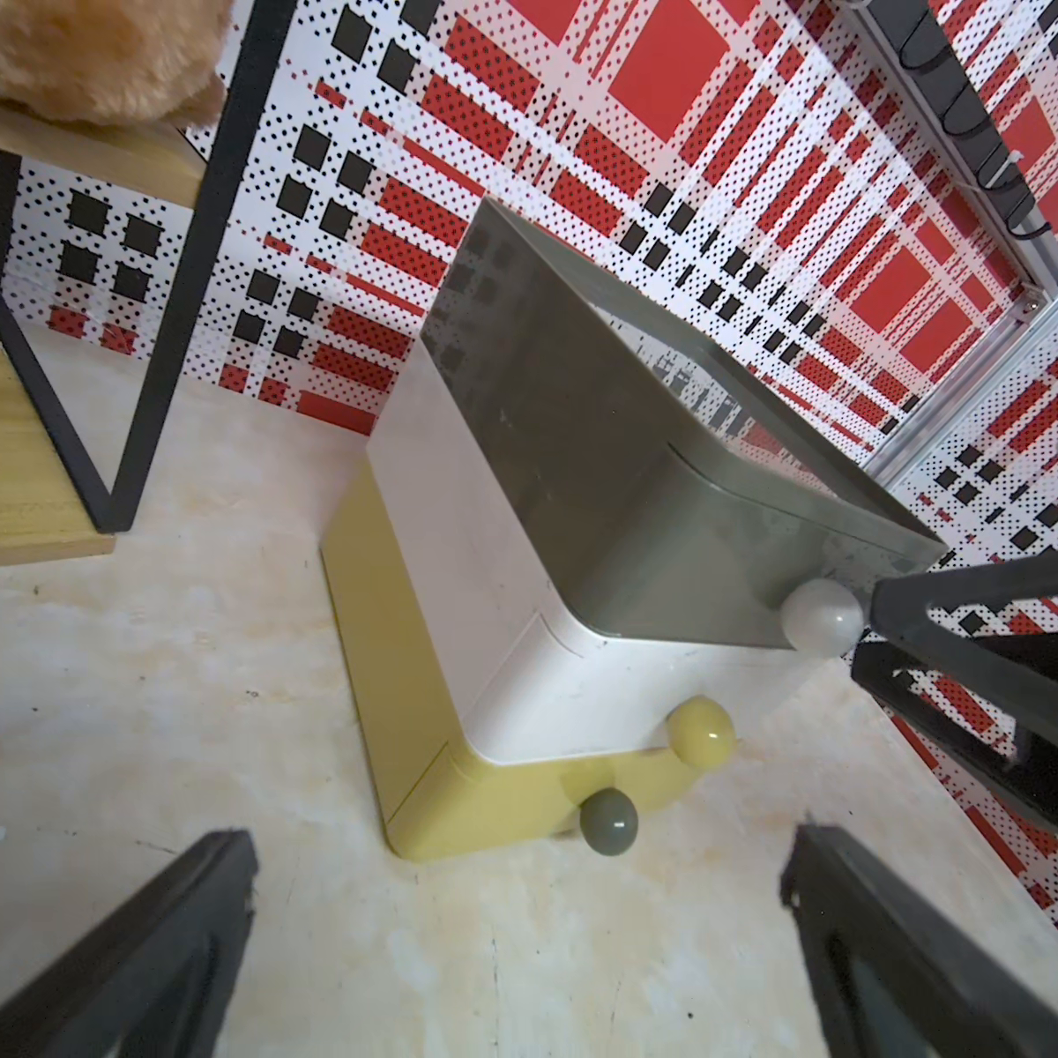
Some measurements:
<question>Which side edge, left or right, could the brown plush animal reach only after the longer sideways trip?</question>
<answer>right</answer>
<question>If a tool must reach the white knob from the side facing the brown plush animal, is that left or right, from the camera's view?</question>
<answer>left</answer>
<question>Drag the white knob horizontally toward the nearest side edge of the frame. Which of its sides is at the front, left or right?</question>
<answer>right</answer>
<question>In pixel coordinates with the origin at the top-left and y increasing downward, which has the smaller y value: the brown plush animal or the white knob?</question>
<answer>the brown plush animal</answer>
